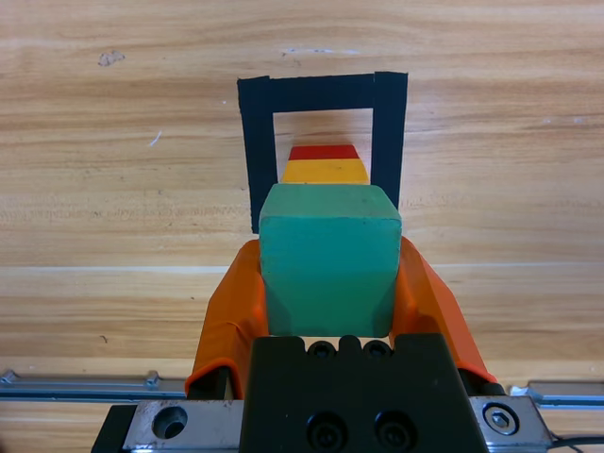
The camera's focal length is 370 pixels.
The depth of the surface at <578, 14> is 8.0 inches.
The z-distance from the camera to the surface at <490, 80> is 8.6 inches.
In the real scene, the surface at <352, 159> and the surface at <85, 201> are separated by 7.6 inches, point to point.
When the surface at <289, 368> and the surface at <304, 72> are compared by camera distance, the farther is the surface at <304, 72>.
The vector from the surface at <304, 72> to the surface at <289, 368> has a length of 7.6 inches.
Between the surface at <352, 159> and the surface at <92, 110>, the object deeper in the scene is the surface at <92, 110>.
